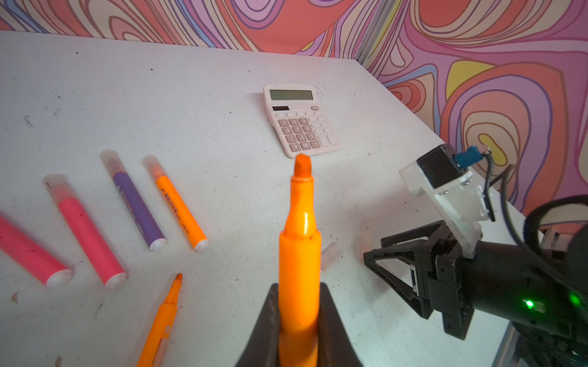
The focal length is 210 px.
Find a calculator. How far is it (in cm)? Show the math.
Location: (301, 124)
Opposite edges: (282, 83), (315, 155)
Size in the image = √((315 − 282)² + (155 − 83)²) = 79 px
Physical size ≈ 14.9 cm
Distance from the camera = focal length × physical size ÷ size in the image = 210 × 14.9 ÷ 79 = 39.6 cm
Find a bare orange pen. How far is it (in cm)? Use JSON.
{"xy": [152, 354], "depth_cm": 16.0}
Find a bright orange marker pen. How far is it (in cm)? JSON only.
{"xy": [197, 237], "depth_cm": 22.0}
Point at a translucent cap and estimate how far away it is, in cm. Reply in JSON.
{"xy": [109, 156], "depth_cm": 24.3}
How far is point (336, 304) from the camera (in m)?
0.239
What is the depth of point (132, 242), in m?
0.210
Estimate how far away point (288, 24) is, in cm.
57.6
